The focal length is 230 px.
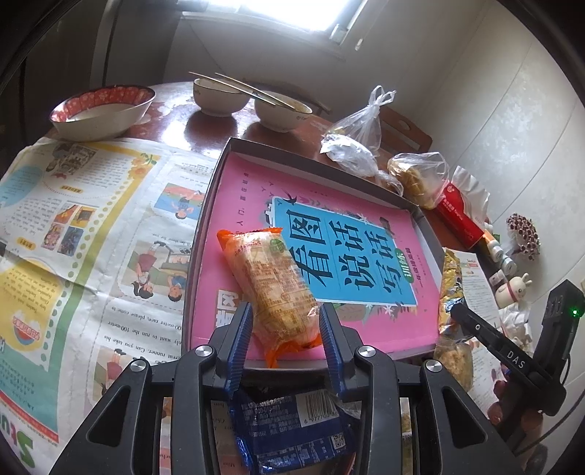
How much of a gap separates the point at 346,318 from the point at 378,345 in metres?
0.039

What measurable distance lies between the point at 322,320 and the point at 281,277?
45mm

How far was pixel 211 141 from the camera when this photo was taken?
0.282m

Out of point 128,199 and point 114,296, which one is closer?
point 114,296

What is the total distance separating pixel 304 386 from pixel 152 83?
1259 mm

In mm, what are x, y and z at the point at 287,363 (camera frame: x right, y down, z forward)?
(-1, 65, 119)

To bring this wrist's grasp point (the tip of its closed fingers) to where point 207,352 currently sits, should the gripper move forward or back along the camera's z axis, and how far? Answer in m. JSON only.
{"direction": "back", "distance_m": 0.055}

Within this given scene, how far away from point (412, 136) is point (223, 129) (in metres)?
1.168

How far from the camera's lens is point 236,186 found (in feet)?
0.704

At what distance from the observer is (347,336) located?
89 mm

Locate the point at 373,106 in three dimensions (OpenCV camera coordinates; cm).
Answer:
(18.4, -31.0, 39.1)

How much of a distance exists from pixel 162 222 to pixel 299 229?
12.7cm

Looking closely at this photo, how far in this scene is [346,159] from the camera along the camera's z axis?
13.85 inches

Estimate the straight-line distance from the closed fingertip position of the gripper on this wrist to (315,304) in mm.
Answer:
21

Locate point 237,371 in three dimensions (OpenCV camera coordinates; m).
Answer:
(-0.020, 0.047, 0.077)

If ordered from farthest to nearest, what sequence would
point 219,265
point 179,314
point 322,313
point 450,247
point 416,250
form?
point 450,247, point 416,250, point 219,265, point 179,314, point 322,313

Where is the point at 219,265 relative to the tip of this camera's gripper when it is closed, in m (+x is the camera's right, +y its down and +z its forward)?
(-0.049, -0.024, 0.027)

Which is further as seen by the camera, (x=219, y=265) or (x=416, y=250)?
(x=416, y=250)

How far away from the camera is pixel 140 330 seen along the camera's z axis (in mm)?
115

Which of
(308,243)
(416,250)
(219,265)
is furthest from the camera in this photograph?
(416,250)

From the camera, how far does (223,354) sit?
0.249 feet

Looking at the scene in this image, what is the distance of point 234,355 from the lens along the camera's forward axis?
0.256 ft

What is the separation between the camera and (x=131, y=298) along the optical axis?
0.124m

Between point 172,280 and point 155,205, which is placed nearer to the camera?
point 172,280

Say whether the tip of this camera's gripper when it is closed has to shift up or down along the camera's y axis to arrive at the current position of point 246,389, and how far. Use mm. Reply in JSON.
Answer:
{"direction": "down", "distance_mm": 48}

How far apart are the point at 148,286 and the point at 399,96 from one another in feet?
4.941

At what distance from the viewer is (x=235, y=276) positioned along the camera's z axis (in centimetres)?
15.1
